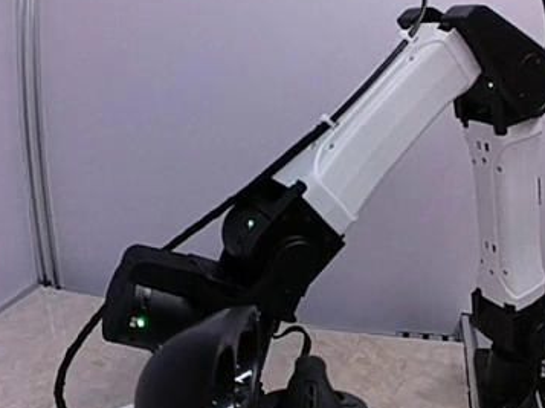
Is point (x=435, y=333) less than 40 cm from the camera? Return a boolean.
False

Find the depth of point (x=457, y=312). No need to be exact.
Approximately 79 cm.

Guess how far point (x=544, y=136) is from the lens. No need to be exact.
Approximately 69 cm.

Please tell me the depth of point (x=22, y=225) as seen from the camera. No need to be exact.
Approximately 90 cm.

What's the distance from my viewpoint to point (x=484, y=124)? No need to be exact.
Approximately 45 cm.

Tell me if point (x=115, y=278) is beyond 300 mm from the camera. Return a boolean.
True

